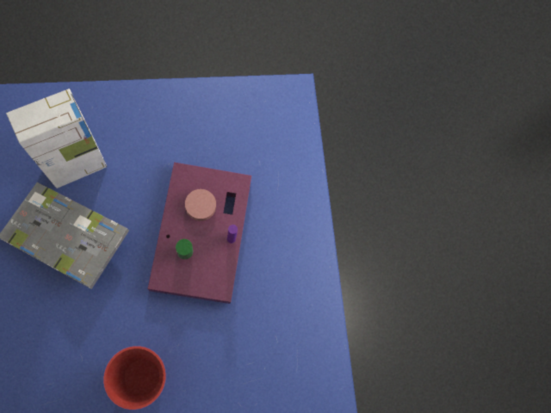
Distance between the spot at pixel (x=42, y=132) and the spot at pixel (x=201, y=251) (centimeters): 28.1 cm
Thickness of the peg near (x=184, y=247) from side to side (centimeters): 2.4 cm
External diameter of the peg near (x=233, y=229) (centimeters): 1.3 cm
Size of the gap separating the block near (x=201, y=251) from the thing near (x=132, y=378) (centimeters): 9.1 cm
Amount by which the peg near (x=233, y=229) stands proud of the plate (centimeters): 6.2 cm
